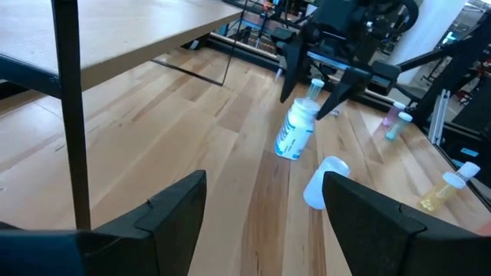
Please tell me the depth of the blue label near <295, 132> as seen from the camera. approx. 0.351 metres
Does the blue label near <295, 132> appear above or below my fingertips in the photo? above
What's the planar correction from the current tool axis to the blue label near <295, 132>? 0.057 metres right, 0.054 metres down
